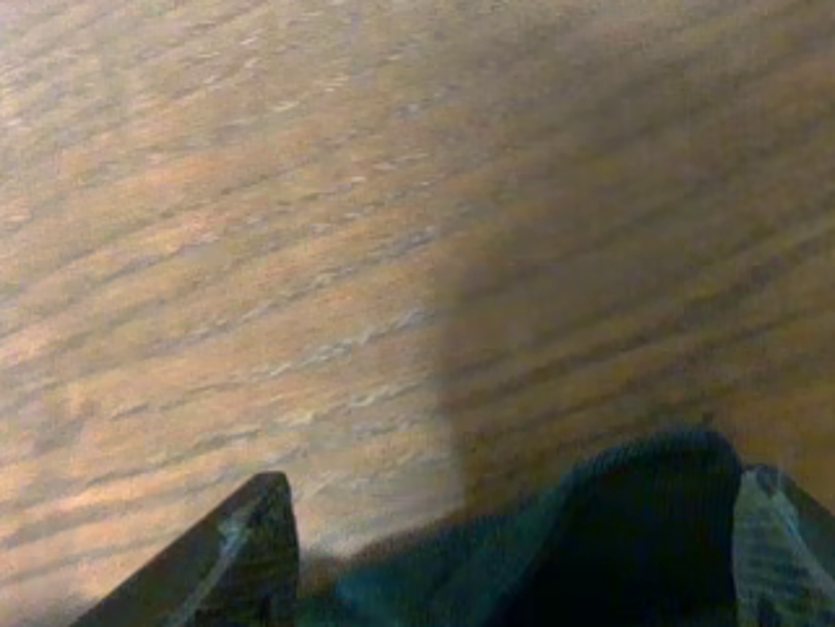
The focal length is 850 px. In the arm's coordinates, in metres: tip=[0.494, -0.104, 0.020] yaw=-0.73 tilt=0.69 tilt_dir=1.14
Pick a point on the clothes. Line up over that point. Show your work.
Clothes: pixel (596, 573)
Spot straight below the gripper: (554, 516)
Error right in the image ≈ 0.005 m
Error up in the image ≈ -0.007 m
Image right, in the arm's axes = (cos(yaw), sin(yaw)) = (cos(-0.73), sin(-0.73)) = (0.745, -0.667)
Image up, in the arm's axes = (-sin(yaw), cos(yaw)) = (0.667, 0.745)
Move = error right * image right + error up * image up = 0.005 * (0.745, -0.667) + (-0.007) * (0.667, 0.745) = (-0.001, -0.009) m
Goal = tip + move = (0.494, -0.104) + (-0.001, -0.009) = (0.493, -0.113) m
Length of the move = sqrt((-0.001)^2 + (-0.009)^2) = 0.009 m
Lined up to begin with (within 0.02 m)? 0.009 < 0.02, so yes
